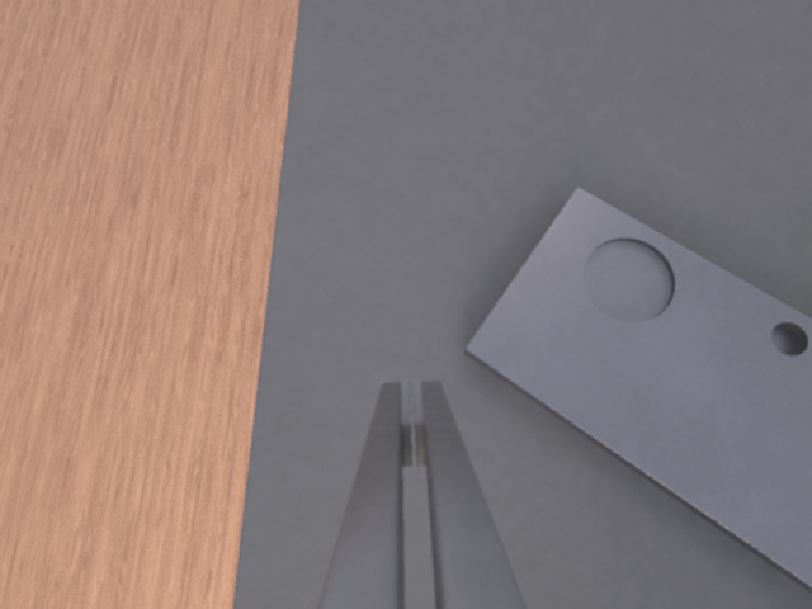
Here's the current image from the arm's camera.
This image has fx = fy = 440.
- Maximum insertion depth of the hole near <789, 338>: 0.007 metres
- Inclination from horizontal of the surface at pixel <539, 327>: 0°
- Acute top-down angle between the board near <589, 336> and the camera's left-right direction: 36°
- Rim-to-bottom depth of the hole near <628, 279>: 0.003 metres
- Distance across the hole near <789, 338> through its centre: 0.015 metres
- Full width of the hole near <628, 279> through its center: 0.042 metres
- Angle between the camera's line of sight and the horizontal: 75°
